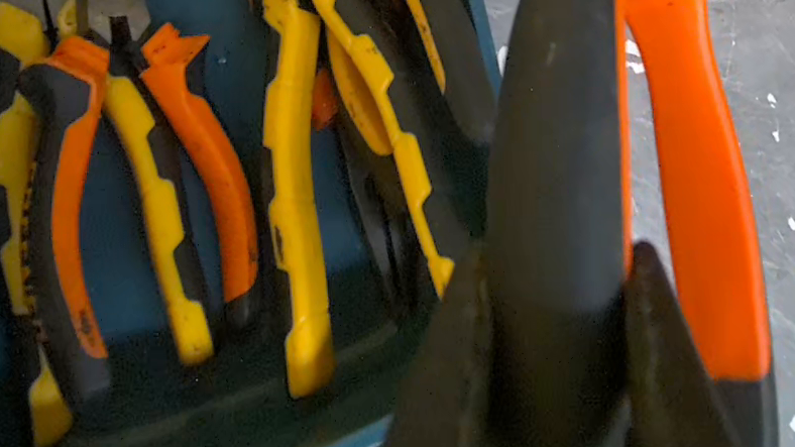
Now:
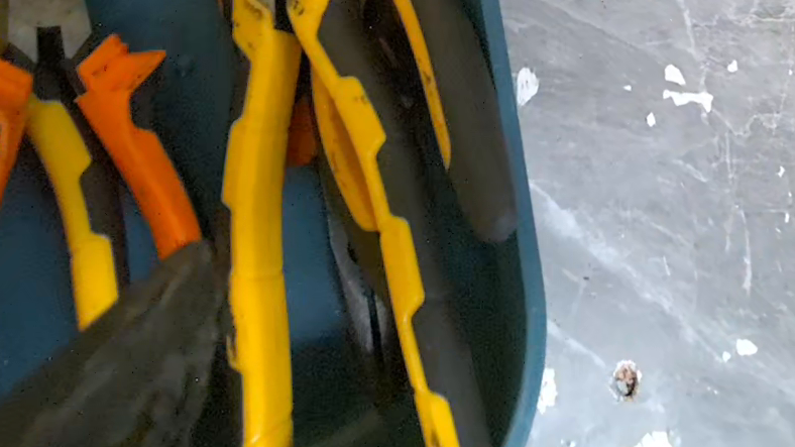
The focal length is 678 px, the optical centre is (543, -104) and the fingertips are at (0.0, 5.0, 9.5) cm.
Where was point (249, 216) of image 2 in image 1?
[287, 154]
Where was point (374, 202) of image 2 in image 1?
[387, 127]
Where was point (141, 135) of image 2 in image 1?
[194, 100]
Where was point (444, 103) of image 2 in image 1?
[438, 45]
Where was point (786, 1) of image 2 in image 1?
out of view
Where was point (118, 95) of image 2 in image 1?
[175, 67]
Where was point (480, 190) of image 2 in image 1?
[469, 106]
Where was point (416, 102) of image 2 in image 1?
[415, 51]
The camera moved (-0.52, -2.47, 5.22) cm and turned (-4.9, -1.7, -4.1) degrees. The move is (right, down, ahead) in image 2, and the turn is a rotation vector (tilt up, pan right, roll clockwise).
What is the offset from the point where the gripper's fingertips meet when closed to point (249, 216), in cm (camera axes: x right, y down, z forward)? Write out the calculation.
In image 1: (287, 154)
Lens distortion: small
Without the rotation = (287, 154) rotated by (4.9, 1.7, 4.1) degrees = (301, 70)
Disparity in y = 70 - 216 = -146 px
Pixels from centre = 70 - (-104) = 174 px
Depth = (focal length * move down - pixels from centre * move ahead) / disparity = (678 * (-2.47) - 174 * 5.22) / (-146) = (-1674.66 - 908.28) / (-146) = -2582.94 / (-146) = 17.7 cm
Right of the camera ≈ -7.7 cm
Down from the camera ≈ 7.8 cm
From the fingertips = (right, down, depth) - fingertips = (-7.7, 7.8, 17.7) - (0.0, 5.0, 9.5) = (-7.7, 2.8, 8.2) cm
Would closing now pinch that exact spot? no
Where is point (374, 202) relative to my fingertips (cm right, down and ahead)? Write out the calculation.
In image 1: (387, 127)
Lens distortion: small
Without the rotation = (387, 127) rotated by (4.9, 1.7, 4.1) degrees = (398, 52)
Disparity in y = 52 - 202 = -150 px
Pixels from centre = 52 - (-104) = 156 px
Depth = (focal length * move down - pixels from centre * move ahead) / disparity = (678 * (-2.47) - 156 * 5.22) / (-150) = (-1674.66 - 814.32) / (-150) = -2488.98 / (-150) = 16.6 cm
Right of the camera ≈ -4.1 cm
Down from the camera ≈ 7.0 cm
From the fingertips = (right, down, depth) - fingertips = (-4.1, 7.0, 16.6) - (0.0, 5.0, 9.5) = (-4.1, 2.0, 7.1) cm
Would closing now pinch that exact spot? no
